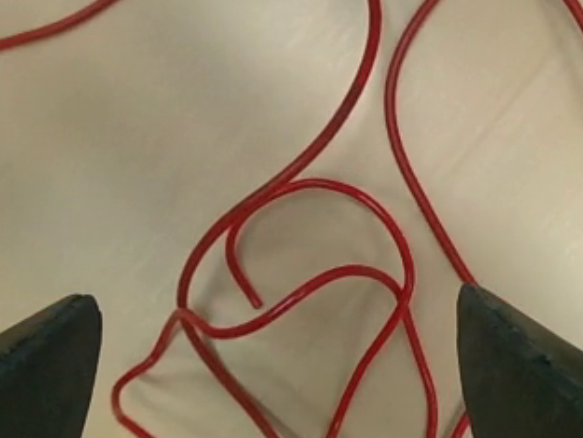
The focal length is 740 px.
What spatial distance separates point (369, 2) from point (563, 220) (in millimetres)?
83

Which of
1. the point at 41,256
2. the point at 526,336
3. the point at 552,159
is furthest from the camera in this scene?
the point at 41,256

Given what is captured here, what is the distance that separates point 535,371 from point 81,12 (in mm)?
177

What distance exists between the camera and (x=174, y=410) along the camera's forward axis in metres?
0.225

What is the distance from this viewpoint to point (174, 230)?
22.3cm

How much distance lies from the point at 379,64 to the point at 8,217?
12.3cm

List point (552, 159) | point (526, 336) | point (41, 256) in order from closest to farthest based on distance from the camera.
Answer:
point (526, 336) → point (552, 159) → point (41, 256)

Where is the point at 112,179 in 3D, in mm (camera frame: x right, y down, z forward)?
(-54, -12, 225)

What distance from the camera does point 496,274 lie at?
0.209m

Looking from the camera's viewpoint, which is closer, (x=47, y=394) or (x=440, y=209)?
(x=47, y=394)

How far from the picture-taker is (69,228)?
0.746 ft

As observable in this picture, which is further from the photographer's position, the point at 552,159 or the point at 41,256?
the point at 41,256

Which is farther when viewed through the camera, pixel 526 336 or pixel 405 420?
pixel 405 420

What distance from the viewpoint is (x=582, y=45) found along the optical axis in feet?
0.668

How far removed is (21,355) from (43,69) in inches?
5.53

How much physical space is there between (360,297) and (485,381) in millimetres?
89

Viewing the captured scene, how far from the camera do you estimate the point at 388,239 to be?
214 millimetres

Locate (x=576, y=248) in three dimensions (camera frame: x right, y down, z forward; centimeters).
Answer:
(8.0, 0.8, 20.6)

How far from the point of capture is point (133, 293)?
22.5 centimetres

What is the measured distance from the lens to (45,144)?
0.747ft

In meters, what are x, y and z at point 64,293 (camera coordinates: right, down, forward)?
(-0.070, 0.023, 0.228)

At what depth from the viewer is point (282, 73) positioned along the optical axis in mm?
216
